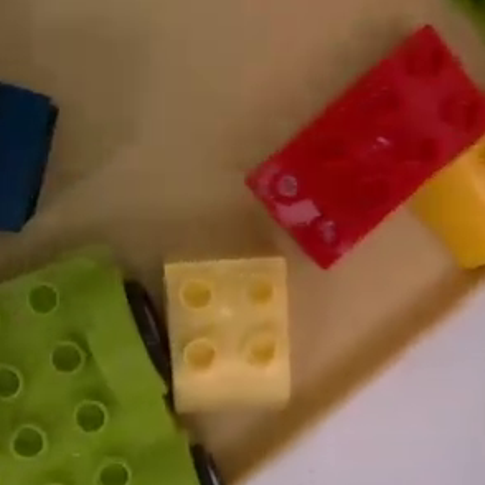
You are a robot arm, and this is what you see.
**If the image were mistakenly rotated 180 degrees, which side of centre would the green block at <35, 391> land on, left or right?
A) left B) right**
B) right

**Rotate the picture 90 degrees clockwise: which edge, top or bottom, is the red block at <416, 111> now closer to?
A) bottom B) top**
A) bottom

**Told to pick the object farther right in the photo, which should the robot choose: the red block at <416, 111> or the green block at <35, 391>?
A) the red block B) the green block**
A) the red block

